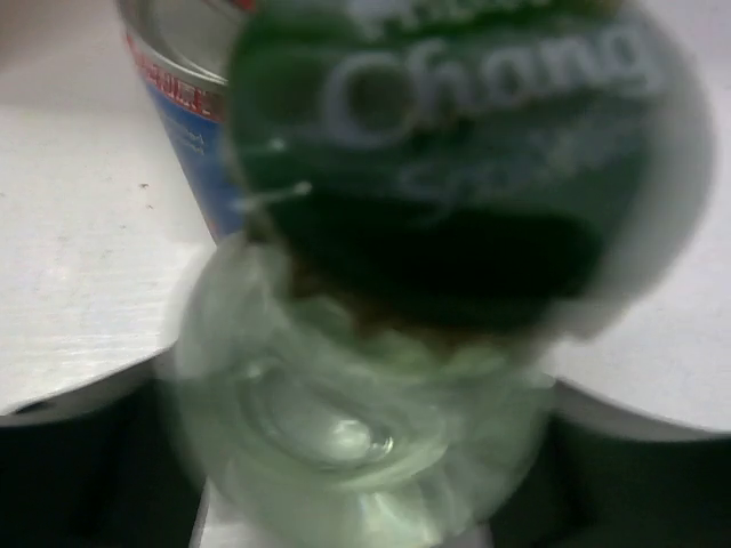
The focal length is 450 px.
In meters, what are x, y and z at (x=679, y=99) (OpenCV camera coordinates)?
(0.195, -0.110, 0.273)

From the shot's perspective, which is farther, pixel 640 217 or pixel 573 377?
pixel 640 217

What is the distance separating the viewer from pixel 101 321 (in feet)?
0.599

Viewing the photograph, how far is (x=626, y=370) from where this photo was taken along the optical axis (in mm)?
196

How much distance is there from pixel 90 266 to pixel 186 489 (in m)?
0.129

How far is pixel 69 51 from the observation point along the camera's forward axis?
23.9 centimetres

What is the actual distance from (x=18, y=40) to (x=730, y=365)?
1.292ft

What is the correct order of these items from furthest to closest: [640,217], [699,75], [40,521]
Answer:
[699,75] > [640,217] > [40,521]

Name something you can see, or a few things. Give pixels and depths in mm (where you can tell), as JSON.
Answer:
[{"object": "can", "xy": [187, 93], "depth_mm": 79}, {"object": "blurred bottle", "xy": [354, 422]}]

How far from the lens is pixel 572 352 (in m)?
0.197

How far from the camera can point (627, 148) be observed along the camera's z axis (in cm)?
24.5

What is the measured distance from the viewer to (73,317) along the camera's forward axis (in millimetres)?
182

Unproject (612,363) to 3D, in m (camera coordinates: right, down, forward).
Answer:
(0.111, 0.039, 0.197)

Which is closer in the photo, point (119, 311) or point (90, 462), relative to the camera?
point (90, 462)

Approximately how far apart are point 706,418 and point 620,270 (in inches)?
2.91

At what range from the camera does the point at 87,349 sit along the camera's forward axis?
17.7cm

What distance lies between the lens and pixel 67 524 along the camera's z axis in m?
0.066

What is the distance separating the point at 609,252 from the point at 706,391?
73 mm
